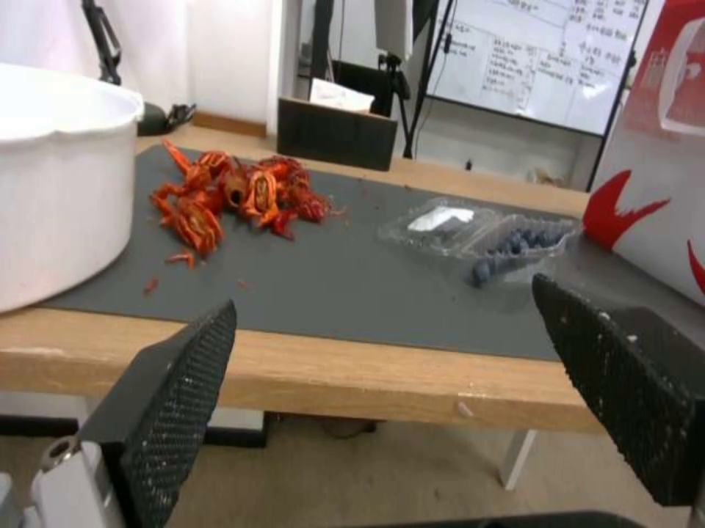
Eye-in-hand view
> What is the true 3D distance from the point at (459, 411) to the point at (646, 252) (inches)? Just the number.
17.6
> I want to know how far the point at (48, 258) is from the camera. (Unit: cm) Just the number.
23.4
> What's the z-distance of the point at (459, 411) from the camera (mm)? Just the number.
254
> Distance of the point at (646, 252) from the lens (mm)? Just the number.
515
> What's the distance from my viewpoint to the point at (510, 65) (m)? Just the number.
2.587
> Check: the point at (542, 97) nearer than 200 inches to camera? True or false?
True.
